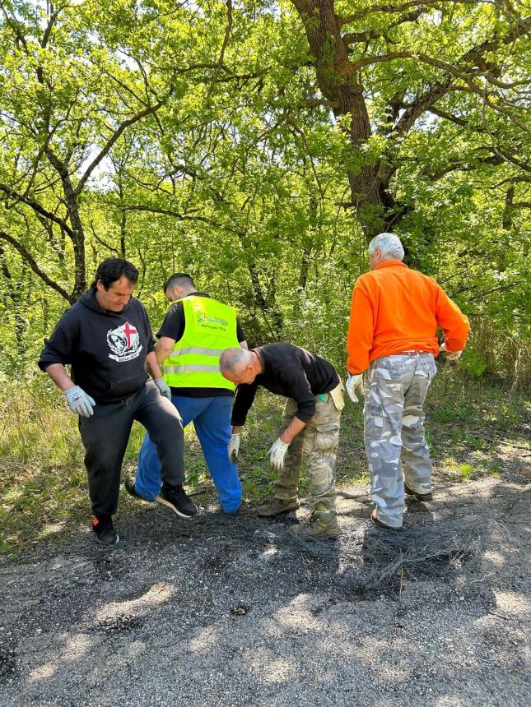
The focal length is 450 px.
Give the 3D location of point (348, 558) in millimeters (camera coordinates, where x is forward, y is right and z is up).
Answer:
(2779, 508, -1255)

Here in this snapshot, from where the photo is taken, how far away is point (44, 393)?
6.36 m

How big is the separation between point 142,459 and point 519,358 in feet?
18.9

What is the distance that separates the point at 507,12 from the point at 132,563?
6.84 metres

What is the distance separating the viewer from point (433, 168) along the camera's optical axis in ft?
20.0

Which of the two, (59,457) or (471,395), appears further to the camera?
(471,395)

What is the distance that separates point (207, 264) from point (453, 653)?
5497mm

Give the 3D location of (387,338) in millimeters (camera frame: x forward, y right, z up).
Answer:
(3121, 836, 104)

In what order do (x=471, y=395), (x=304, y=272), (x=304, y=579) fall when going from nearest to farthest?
(x=304, y=579), (x=471, y=395), (x=304, y=272)

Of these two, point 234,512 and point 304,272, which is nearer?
point 234,512

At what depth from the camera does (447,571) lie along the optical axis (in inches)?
102

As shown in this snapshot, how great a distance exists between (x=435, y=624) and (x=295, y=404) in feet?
5.16

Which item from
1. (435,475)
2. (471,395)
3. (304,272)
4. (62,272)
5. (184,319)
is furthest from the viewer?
(62,272)

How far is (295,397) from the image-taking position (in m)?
2.83

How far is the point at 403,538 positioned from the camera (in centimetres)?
295

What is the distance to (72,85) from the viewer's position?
689cm

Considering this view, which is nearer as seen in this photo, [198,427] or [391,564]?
[391,564]

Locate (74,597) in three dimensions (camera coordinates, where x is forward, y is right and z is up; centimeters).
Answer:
(249, -104, -133)

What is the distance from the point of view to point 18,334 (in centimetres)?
1197

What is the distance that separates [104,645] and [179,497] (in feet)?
3.94

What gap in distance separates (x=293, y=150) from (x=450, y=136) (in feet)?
8.16

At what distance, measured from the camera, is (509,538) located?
9.52ft

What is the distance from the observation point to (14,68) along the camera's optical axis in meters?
7.38
